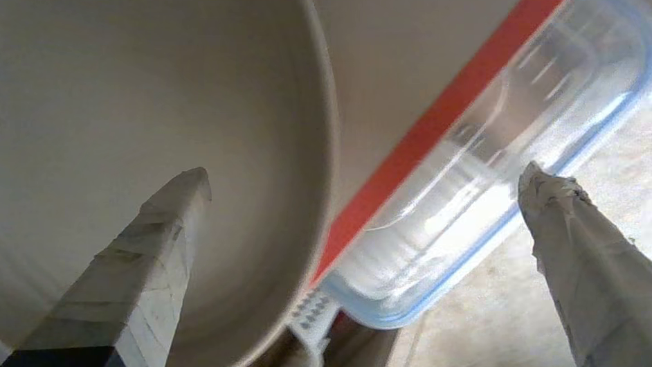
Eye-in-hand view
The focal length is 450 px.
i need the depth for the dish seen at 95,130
around 17.4 cm
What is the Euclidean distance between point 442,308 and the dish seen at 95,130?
around 59.9 cm
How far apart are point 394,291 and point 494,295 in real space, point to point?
around 34.2 cm
